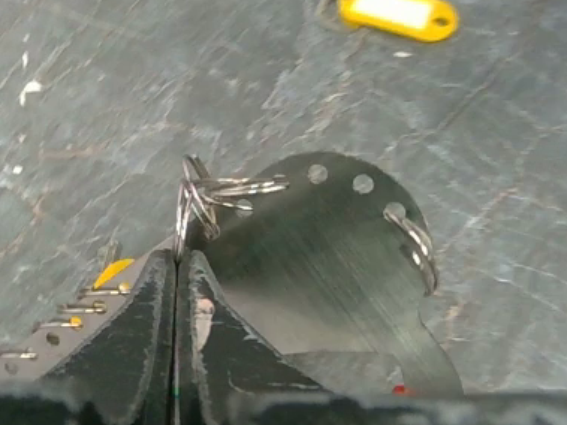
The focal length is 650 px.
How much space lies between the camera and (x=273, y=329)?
0.162 metres

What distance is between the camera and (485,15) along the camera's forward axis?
278mm

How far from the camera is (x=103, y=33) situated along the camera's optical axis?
0.931ft

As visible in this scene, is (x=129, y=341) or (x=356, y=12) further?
(x=356, y=12)

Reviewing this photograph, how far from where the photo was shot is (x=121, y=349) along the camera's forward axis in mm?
88

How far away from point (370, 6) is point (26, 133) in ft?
0.508

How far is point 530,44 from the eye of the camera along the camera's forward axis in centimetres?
27.1

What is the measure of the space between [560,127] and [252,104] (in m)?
0.115

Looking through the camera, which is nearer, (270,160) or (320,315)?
(320,315)

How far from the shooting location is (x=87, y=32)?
28.5 cm

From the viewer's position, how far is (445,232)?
237mm

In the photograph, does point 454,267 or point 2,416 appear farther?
point 454,267

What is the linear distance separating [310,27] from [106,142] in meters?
0.100

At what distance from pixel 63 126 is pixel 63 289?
0.073 m

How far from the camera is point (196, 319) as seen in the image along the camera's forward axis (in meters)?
0.102

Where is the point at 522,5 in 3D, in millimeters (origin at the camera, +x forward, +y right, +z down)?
(280, 97, -86)

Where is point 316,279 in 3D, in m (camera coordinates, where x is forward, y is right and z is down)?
(0.163, 0.007, 0.016)
